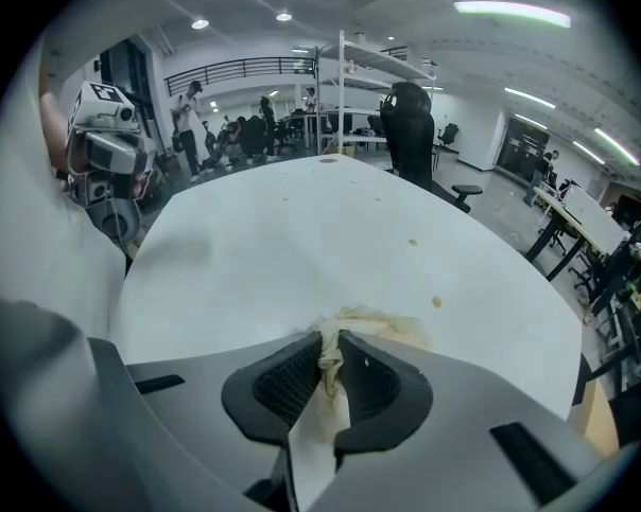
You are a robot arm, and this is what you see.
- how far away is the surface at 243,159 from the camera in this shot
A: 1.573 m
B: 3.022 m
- B
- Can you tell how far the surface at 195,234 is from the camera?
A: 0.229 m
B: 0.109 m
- A
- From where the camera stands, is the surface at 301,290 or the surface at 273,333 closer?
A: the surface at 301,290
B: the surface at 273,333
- B
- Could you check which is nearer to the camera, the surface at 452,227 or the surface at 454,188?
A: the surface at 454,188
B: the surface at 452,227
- B
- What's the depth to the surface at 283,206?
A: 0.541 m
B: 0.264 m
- B
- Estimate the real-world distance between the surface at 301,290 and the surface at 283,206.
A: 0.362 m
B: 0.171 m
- B
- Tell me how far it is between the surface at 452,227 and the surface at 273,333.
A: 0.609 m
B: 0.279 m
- B
